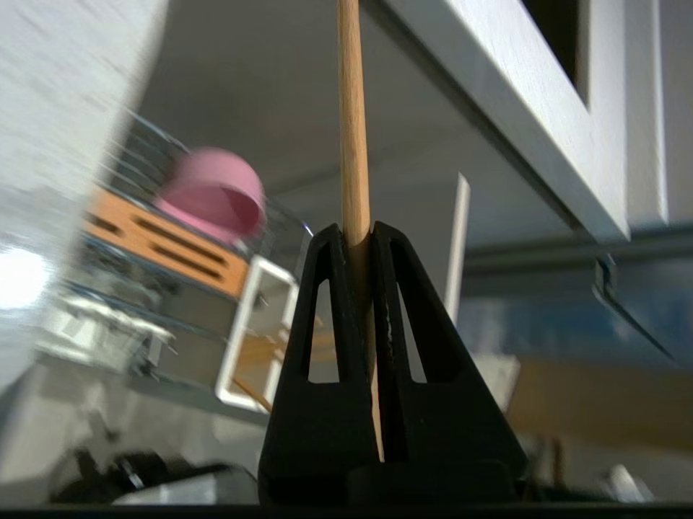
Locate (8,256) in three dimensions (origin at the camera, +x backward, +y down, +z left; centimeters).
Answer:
(-13.8, -0.1, 10.6)

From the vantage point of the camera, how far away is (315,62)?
0.402 metres

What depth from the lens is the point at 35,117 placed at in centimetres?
14.8

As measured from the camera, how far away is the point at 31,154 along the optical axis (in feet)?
0.480

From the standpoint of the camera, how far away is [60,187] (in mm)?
151

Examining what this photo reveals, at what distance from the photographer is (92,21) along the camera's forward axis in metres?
0.165

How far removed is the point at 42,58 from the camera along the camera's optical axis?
0.152 metres

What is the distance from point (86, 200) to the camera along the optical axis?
0.161m

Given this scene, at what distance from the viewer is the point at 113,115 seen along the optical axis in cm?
16.8

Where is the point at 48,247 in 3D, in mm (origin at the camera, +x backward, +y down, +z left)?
(-147, -4, 99)

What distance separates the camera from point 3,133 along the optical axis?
0.464ft

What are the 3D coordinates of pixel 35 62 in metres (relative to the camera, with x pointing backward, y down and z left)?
(-0.150, -0.067, 0.106)
